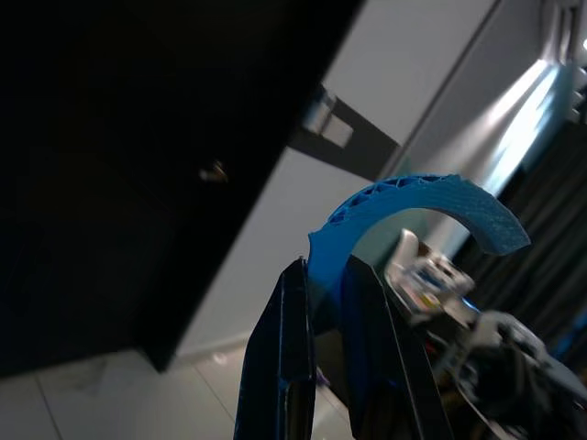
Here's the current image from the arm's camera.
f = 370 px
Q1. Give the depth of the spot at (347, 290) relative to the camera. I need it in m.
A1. 0.09 m

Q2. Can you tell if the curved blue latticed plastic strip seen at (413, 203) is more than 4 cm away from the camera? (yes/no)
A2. Yes

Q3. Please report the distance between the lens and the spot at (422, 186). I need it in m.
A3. 0.10 m

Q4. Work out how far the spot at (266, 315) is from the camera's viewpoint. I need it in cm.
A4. 8 cm

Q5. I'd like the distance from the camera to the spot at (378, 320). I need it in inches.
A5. 3 in

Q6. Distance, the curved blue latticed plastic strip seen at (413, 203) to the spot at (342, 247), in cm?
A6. 2 cm

